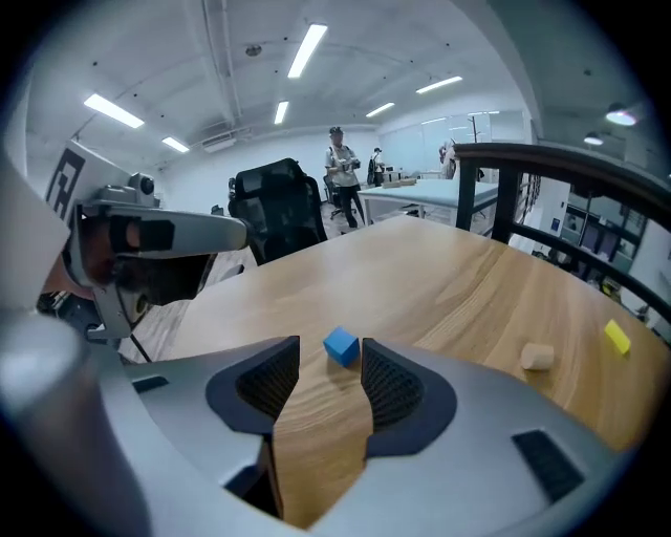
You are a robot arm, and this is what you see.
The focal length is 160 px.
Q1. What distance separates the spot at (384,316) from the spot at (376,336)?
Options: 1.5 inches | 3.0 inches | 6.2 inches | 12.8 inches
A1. 1.5 inches

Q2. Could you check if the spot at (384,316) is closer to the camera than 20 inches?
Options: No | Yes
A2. Yes

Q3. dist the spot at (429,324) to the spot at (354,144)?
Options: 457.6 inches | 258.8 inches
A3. 258.8 inches

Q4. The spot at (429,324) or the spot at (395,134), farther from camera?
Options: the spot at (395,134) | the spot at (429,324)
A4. the spot at (395,134)

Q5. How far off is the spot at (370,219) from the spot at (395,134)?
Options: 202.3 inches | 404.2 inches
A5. 202.3 inches

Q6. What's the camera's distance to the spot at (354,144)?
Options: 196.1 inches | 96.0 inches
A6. 196.1 inches

